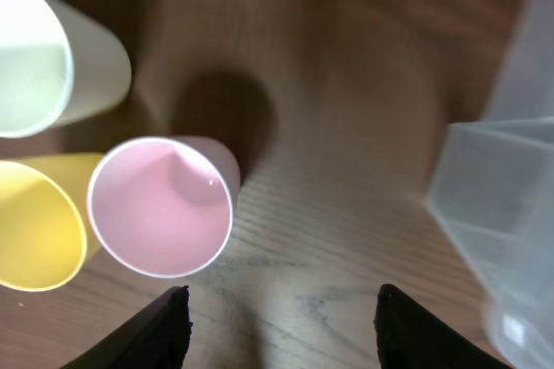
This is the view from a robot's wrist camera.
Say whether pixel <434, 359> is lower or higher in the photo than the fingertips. lower
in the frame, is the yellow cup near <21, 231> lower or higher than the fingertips higher
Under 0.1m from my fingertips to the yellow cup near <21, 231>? no
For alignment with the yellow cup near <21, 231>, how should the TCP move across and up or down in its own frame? 0.164m left, 0.048m down
